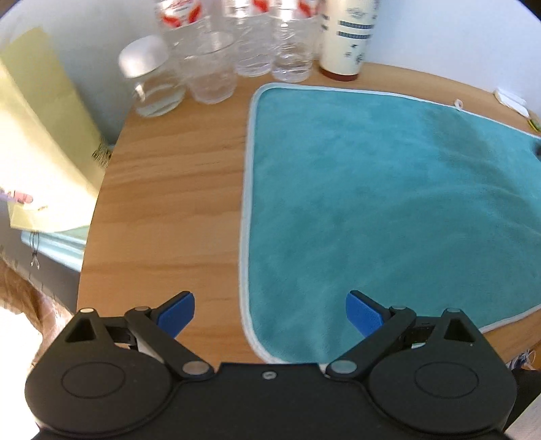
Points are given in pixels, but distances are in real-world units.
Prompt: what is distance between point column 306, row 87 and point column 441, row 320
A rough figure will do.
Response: ~35 cm

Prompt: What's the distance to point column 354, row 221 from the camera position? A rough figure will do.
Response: ~24 cm

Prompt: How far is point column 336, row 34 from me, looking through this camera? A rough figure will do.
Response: ~27 cm

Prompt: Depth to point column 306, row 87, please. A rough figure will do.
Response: ~33 cm

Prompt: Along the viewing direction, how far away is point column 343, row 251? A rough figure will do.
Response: ~23 cm

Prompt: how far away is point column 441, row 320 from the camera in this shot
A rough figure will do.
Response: ~8 cm

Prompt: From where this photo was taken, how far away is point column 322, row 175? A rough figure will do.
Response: ~26 cm

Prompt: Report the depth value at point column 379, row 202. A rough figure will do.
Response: ~25 cm

